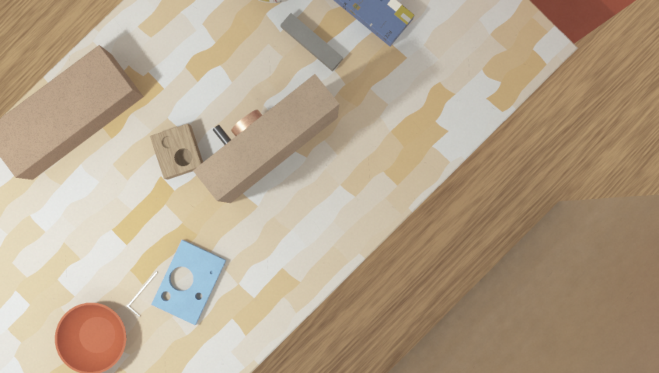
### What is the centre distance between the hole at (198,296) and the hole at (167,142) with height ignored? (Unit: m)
around 0.215 m

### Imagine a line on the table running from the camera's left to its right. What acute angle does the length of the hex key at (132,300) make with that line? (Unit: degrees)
around 50°

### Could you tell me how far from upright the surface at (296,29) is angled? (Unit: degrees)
around 90°

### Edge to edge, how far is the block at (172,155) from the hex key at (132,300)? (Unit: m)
around 0.128 m

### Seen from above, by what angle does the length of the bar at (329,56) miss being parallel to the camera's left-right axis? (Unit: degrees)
around 41°

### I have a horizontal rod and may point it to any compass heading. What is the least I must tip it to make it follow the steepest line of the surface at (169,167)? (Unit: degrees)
around 0°

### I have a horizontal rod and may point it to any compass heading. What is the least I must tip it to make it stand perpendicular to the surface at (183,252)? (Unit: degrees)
around 90°

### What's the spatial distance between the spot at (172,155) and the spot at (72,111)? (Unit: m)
around 0.141 m

